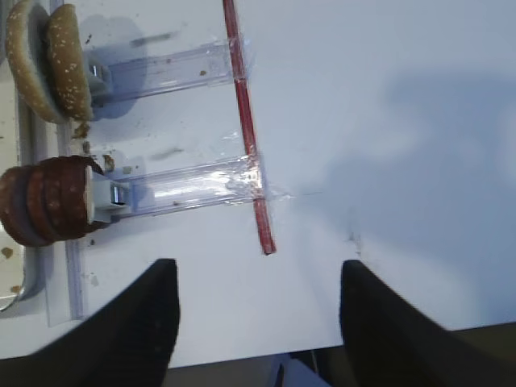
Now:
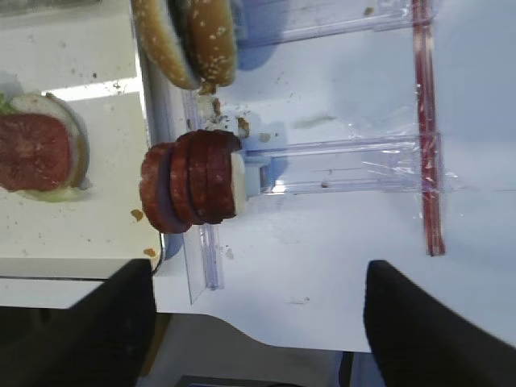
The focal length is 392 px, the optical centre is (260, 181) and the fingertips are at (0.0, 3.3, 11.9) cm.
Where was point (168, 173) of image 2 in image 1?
[26, 184]
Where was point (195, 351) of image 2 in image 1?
out of view
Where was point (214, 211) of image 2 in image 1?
[69, 221]
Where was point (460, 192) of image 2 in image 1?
[282, 199]
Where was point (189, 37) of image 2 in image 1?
[51, 74]
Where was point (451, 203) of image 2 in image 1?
[276, 208]
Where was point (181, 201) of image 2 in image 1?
[36, 209]
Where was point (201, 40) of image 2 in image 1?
[60, 76]
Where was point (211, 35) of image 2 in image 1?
[66, 70]
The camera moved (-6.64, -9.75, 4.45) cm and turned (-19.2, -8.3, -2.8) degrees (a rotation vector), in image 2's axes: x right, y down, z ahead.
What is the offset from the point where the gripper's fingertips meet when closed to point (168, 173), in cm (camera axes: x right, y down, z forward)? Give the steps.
In image 1: (26, 184)
Lens distortion: small
With the camera's turn undone = (26, 184) rotated by (19.2, 8.3, 2.8) degrees = (90, 42)
Shift in y = 42 − 173 = -131 px
Pixels from centre = 42 − 181 = -139 px
Depth = (focal length × move down − pixels from centre × move ahead) ÷ shift = (392 × (-9.75) − (-139) × 4.45) ÷ (-131) = (-3822 − (-618.55)) ÷ (-131) = -3203.45 ÷ (-131) = 24.5 cm
Right of the camera = (x − centre x) × depth ÷ focal length = (168 − 260) × 24.5 ÷ 392 = -5.8 cm
Down from the camera = (y − centre y) × depth ÷ focal length = (173 − 181) × 24.5 ÷ 392 = -0.5 cm
From the fingertips = (right, down, depth) − fingertips = (-5.8, -0.5, 24.5) − (0.0, 3.3, 11.9) = (-5.8, -3.8, 12.6) cm
Between the fingers? no
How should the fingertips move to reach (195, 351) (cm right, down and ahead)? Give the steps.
In image 1: out of view, so can't triangulate
Estimated depth ≈ 34.1 cm
Right of the camera = (x − centre x) × depth ÷ focal length = (195 − 260) × 34.1 ÷ 392 = -5.7 cm
Down from the camera = (y − centre y) × depth ÷ focal length = (351 − 181) × 34.1 ÷ 392 = 14.8 cm
From the fingertips = (right, down, depth) − fingertips = (-5.7, 14.8, 34.1) − (0.0, 3.3, 11.9) = (-5.7, 11.5, 22.2) cm
Between the fingers? no
